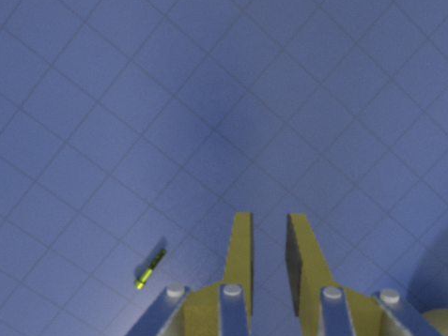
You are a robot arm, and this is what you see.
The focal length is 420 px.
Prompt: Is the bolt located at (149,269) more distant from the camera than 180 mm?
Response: yep

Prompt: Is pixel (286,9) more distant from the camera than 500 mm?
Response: nope

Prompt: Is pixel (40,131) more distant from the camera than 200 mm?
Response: yep

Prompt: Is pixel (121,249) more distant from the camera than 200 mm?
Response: yep

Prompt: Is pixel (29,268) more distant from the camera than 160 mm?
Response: yep

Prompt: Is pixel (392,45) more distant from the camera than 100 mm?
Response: yep

